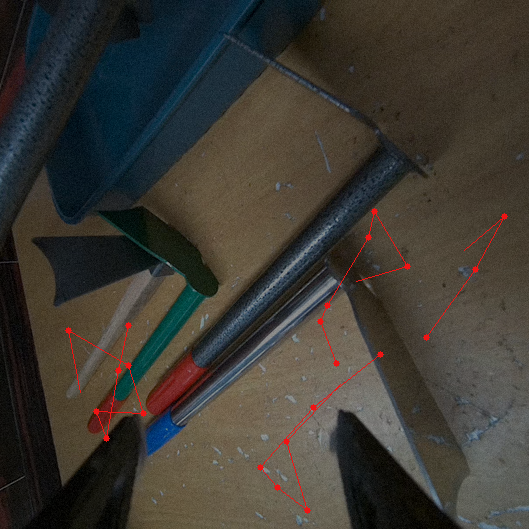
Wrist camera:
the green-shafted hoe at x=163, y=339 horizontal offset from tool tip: Left 7.5 cm
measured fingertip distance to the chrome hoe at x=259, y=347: 14.0 cm
